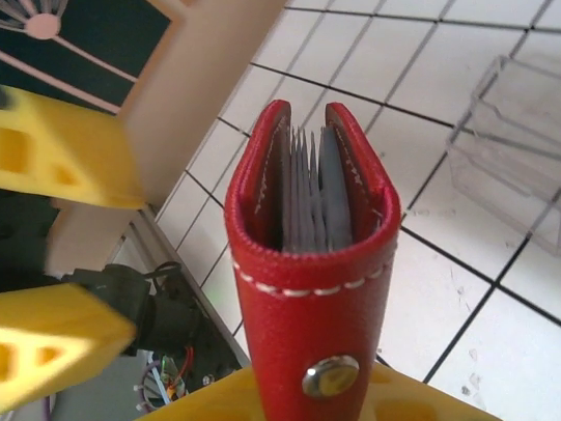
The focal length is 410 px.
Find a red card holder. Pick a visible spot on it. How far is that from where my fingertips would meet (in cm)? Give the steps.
Where the fingertips would meet: pixel (310, 383), depth ≈ 9.3 cm
Red card holder: pixel (312, 306), depth ≈ 4.3 cm
Ahead = object depth − fingertip depth = 4.3 − 9.3 = -5.0 cm
Right of the fingertips ≈ -0.1 cm
Down from the fingertips ≈ -2.7 cm
Distance = √(ahead² + right² + down²) = √((-5.0)² + (-0.1)² + (-2.7)²) = 5.7 cm
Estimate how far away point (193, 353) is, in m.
0.474
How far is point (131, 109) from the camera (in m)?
0.653
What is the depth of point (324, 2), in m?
0.569
